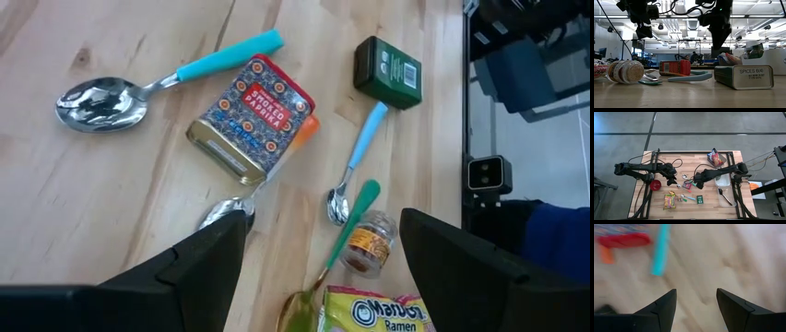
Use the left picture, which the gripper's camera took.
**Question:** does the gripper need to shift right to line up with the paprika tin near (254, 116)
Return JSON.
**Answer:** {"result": false}

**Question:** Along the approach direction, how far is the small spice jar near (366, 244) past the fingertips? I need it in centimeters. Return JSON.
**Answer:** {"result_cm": 12.8}

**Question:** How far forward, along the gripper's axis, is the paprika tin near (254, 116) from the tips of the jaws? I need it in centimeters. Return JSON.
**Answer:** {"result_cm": 12.5}

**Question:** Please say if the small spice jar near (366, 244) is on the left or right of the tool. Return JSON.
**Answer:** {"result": "right"}

